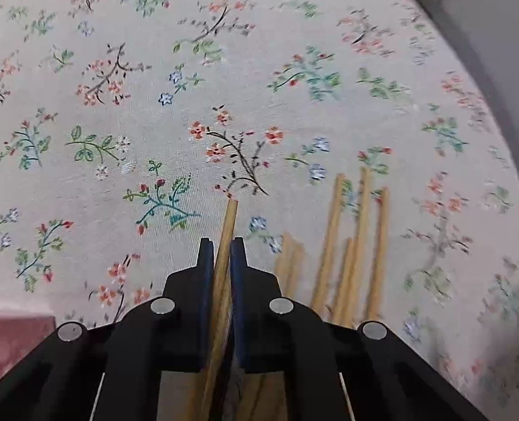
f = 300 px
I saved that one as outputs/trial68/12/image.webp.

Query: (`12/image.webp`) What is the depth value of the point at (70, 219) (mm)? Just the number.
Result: 150
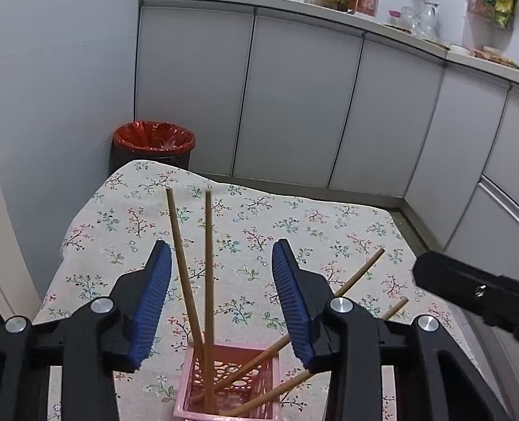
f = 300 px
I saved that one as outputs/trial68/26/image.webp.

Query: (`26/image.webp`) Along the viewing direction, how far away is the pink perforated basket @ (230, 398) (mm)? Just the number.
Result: 279
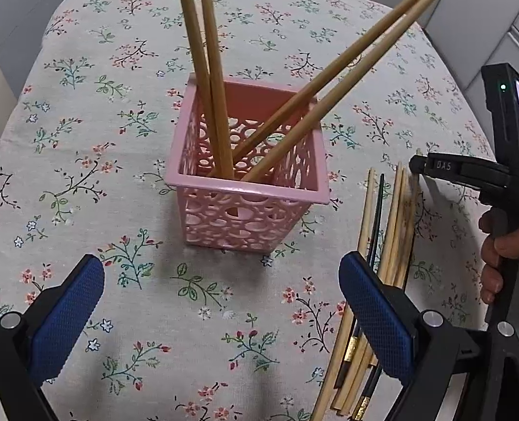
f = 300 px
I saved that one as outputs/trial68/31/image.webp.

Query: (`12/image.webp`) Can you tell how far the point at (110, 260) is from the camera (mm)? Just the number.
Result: 149
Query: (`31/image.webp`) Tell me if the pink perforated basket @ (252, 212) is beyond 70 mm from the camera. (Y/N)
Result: Y
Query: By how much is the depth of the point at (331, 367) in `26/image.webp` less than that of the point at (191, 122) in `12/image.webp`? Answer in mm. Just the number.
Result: 98
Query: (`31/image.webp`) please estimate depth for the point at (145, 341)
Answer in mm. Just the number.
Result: 184
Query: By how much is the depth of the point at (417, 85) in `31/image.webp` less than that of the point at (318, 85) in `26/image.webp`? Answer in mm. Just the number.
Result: 635
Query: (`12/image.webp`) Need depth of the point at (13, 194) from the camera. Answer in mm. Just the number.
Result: 148
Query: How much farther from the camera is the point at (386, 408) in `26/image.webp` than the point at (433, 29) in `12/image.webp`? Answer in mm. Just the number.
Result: 71
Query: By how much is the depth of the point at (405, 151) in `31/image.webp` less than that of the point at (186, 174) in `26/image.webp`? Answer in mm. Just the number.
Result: 291
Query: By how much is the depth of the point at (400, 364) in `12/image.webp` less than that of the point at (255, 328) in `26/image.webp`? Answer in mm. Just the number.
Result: 307
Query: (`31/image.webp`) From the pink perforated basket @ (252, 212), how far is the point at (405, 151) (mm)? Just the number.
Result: 229
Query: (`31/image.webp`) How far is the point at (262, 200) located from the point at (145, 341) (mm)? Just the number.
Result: 129
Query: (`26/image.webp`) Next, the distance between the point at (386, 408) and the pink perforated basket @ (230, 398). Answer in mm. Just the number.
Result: 191
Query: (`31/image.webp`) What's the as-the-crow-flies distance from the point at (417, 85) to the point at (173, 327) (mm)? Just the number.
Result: 423
